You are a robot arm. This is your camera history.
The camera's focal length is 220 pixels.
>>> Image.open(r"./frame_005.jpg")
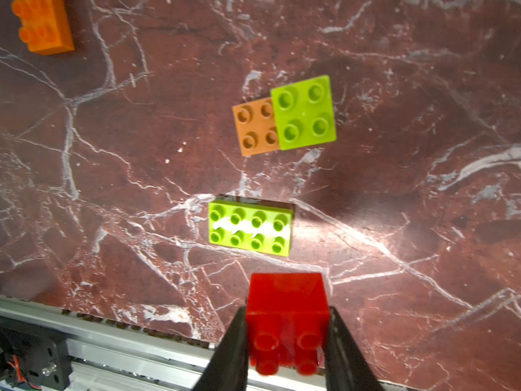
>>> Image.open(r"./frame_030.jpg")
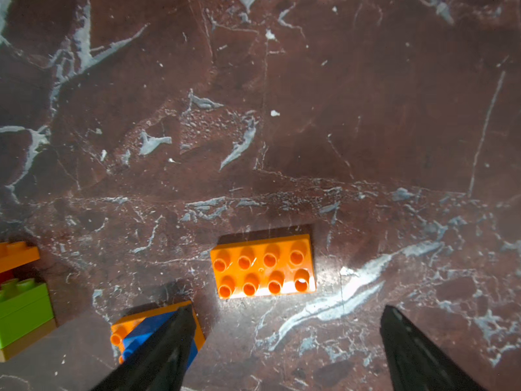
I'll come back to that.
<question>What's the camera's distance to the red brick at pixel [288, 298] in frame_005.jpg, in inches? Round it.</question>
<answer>Approximately 3 inches</answer>
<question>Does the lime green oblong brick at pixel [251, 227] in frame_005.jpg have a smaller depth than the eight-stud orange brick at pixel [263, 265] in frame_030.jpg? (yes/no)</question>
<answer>No</answer>
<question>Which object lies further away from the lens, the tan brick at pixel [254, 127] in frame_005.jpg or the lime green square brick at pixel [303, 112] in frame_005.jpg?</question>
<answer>The tan brick</answer>
